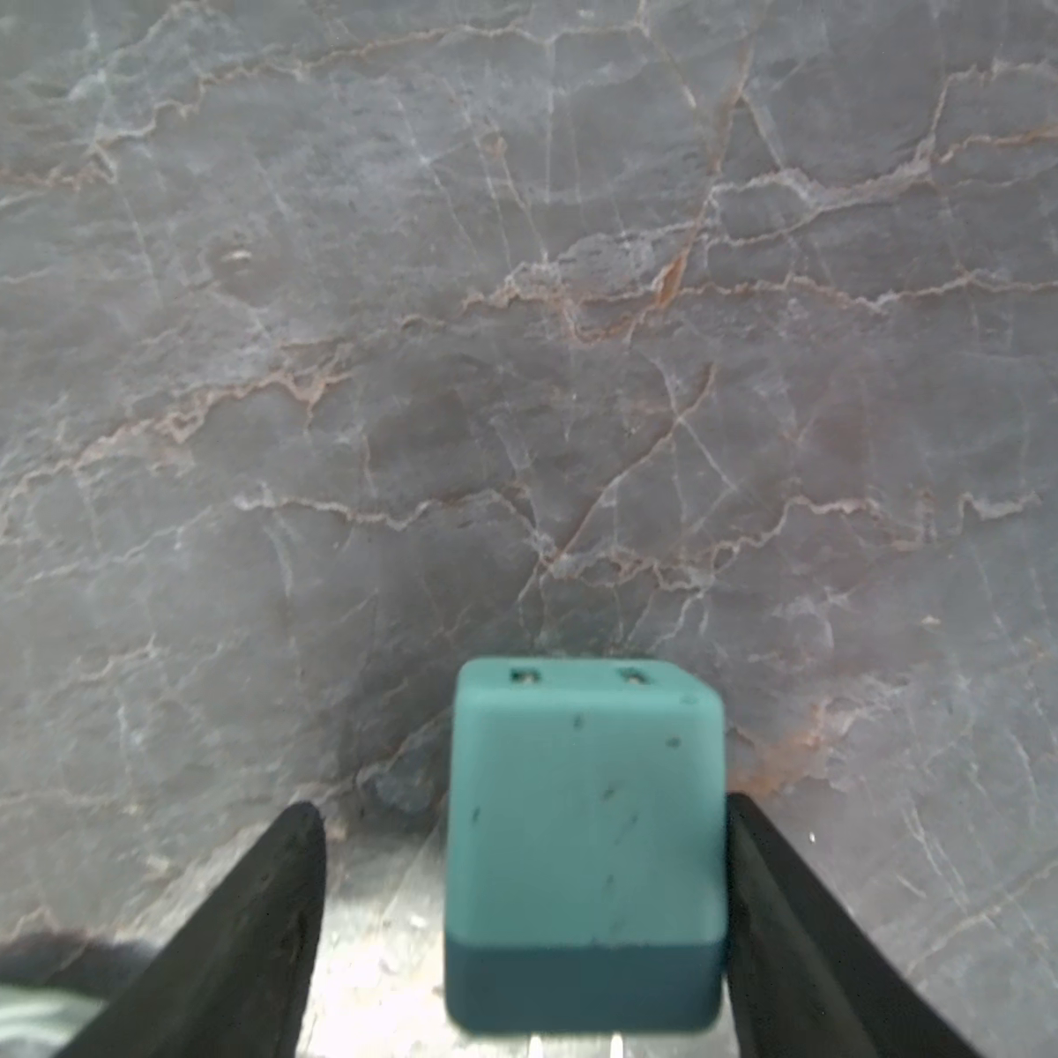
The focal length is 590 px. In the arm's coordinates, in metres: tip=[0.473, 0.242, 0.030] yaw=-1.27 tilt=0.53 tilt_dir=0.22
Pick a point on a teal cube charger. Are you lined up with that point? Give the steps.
Teal cube charger: pixel (584, 825)
Spot straight below the gripper: (513, 850)
Error right in the picture ≈ 0.008 m
Error up in the picture ≈ 0.010 m
Picture right, in the arm's axes = (cos(yaw), sin(yaw)) = (cos(-1.27), sin(-1.27)) = (0.296, -0.955)
Picture up, in the arm's axes = (-sin(yaw), cos(yaw)) = (0.955, 0.296)
Move = error right · picture right + error up · picture up = 0.008 · (0.296, -0.955) + 0.010 · (0.955, 0.296) = (0.012, -0.005) m
New position = tip + move = (0.473, 0.242) + (0.012, -0.005) = (0.485, 0.237) m
Length of the move = √(0.012² + (-0.005)²) = 0.013 m
Lined up (within 0.02 m)? 0.013 < 0.02, so yes
